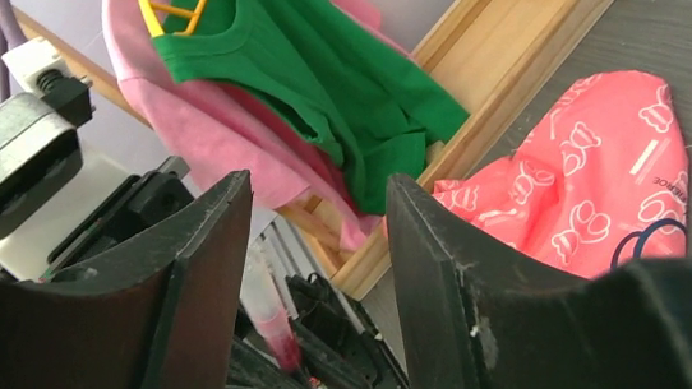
The camera is separated from the pink patterned cloth at (x=596, y=172) by 49.9 centimeters.
To center on the pink patterned cloth at (x=596, y=172), the arm must translate right.
